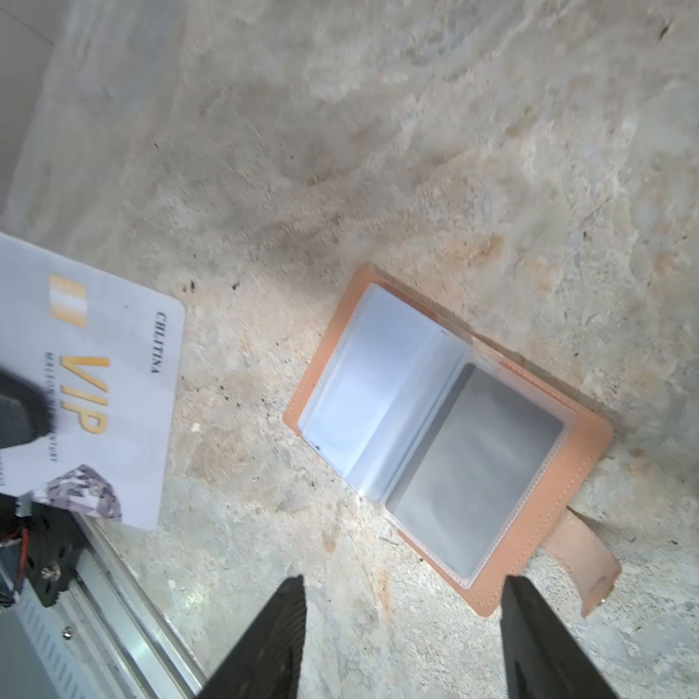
(1) In the camera image, if the gripper moves a little to the left, is it moving away from or toward the white credit card at 68,375?
Solution: Toward.
(2) If arms enter from the left and right edges of the photo and the nearer arm always does the grasp, should the right arm take the tan-pink card holder at 585,436?
Solution: Yes.
